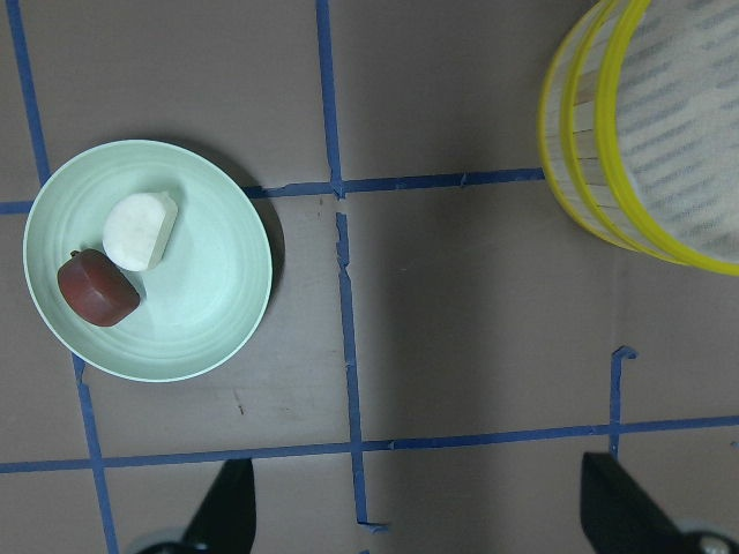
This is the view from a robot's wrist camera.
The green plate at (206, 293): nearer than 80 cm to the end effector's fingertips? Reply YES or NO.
YES
